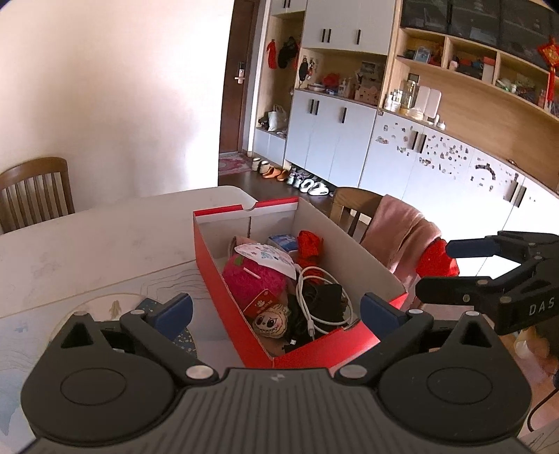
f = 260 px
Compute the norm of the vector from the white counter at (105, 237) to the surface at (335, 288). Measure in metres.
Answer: About 0.473 metres.
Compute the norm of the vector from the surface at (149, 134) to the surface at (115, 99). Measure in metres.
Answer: About 0.269 metres.
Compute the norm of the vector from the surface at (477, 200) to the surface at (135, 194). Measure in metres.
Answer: About 2.079 metres.
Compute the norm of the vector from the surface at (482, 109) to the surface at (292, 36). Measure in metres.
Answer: About 2.250 metres.
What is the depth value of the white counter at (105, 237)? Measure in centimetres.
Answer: 47.7 centimetres from the camera.
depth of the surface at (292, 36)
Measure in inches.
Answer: The surface at (292, 36) sits about 96.3 inches away.
